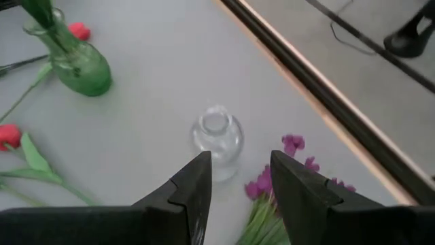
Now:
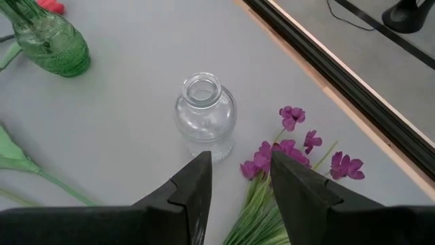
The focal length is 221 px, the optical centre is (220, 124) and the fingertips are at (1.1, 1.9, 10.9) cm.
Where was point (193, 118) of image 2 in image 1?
[205, 143]
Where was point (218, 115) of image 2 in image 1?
[227, 142]
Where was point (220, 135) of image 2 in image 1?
[228, 160]
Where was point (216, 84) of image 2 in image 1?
[228, 117]
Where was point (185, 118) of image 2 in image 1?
[198, 142]
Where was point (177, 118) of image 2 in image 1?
[191, 142]
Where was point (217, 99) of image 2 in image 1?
[228, 129]
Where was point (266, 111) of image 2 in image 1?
[270, 136]
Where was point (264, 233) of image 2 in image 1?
out of view
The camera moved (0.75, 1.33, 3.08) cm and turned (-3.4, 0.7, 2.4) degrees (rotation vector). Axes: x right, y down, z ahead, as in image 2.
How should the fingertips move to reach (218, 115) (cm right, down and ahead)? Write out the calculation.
Match in image 1: (227, 142)
Lens distortion: small
Without the rotation = (227, 142) rotated by (3.4, -0.7, -2.4) degrees = (225, 129)
Parallax in y = 129 - 115 = 14 px
Pixels from centre = 129 - 124 = 5 px
Depth = (focal length * move down - pixels from centre * move ahead) / parallax = (221 * 1.33 - 5 * 3.08) / 14 = (293.93 - 15.4) / 14 = 278.53 / 14 = 19.9 cm
Right of the camera = (x - centre x) * depth / focal length = (218 - 220) * 19.9 / 221 = -0.2 cm
Down from the camera = (y - centre y) * depth / focal length = (115 - 124) * 19.9 / 221 = -0.8 cm
Offset = (right, down, depth) - fingertips = (-0.2, -0.8, 19.9) - (1.1, 1.9, 10.9) = (-1.3, -2.7, 9.0) cm
Would closing now pinch that exact spot? no
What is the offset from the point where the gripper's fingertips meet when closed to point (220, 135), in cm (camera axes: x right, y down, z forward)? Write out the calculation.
Match in image 1: (228, 160)
Lens distortion: small
Without the rotation = (228, 160) rotated by (3.4, -0.7, -2.4) degrees = (226, 146)
Parallax in y = 146 - 135 = 11 px
Pixels from centre = 146 - 124 = 22 px
Depth = (focal length * move down - pixels from centre * move ahead) / parallax = (221 * 1.33 - 22 * 3.08) / 11 = (293.93 - 67.76) / 11 = 226.17 / 11 = 20.6 cm
Right of the camera = (x - centre x) * depth / focal length = (220 - 220) * 20.6 / 221 = 0.0 cm
Down from the camera = (y - centre y) * depth / focal length = (135 - 124) * 20.6 / 221 = 1.0 cm
Offset = (right, down, depth) - fingertips = (0.0, 1.0, 20.6) - (1.1, 1.9, 10.9) = (-1.1, -0.9, 9.7) cm
Would closing now pinch that exact spot? no
